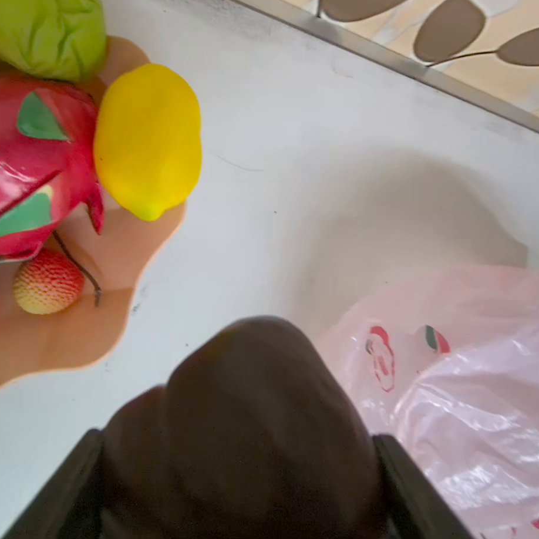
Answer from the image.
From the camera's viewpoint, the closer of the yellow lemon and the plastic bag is the yellow lemon.
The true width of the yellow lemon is 5.8 cm.
